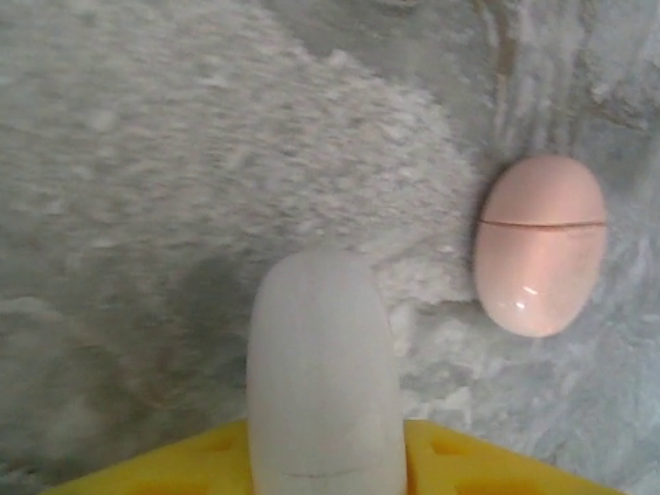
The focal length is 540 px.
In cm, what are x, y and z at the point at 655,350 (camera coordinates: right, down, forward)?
(16.9, 5.4, 27.9)

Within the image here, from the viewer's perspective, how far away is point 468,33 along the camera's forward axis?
130 mm

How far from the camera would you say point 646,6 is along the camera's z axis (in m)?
0.198

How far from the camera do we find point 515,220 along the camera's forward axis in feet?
0.433

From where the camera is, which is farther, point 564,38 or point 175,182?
point 564,38

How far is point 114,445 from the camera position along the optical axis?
0.282 ft

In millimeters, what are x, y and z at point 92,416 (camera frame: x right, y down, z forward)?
(-37, 26, 83)

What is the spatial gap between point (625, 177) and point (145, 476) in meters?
0.208

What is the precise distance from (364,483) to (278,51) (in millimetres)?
71

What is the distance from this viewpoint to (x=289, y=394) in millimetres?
66

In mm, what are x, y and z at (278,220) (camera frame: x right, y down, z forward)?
(-10, -5, 101)

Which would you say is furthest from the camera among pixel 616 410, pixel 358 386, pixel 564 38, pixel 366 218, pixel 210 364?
pixel 616 410

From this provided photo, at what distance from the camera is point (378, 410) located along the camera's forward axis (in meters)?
0.065

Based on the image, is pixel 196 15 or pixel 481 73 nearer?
pixel 196 15

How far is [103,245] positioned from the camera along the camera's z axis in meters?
0.080

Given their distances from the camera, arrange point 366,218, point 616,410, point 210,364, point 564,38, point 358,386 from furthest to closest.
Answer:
point 616,410 > point 564,38 > point 366,218 > point 210,364 > point 358,386

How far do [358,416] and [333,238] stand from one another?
5.2 centimetres

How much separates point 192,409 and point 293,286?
3.7 centimetres

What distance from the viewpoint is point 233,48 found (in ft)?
0.290

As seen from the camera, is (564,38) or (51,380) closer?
(51,380)

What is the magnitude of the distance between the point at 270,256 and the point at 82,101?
0.042m

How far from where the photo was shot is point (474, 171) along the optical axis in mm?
141

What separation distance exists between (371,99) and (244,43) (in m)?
0.032
